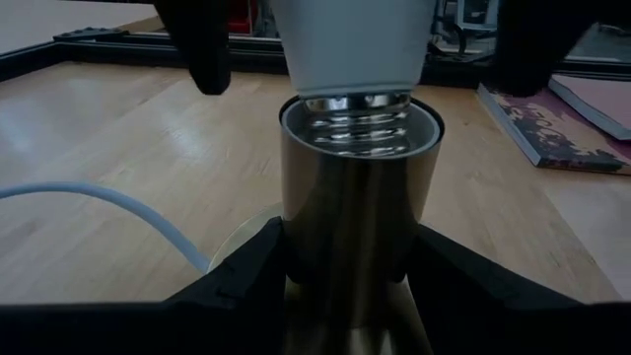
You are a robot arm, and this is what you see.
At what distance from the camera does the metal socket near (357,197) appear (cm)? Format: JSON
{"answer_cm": 7}
